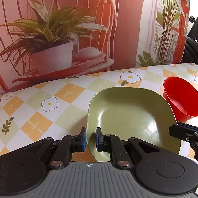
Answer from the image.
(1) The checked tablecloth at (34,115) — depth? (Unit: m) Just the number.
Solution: 0.22
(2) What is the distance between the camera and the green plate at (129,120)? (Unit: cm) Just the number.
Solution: 18
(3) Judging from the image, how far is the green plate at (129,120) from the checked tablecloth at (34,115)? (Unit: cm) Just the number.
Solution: 19
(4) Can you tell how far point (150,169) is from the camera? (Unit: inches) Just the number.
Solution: 2
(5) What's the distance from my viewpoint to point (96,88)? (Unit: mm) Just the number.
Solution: 275
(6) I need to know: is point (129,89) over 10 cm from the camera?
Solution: Yep
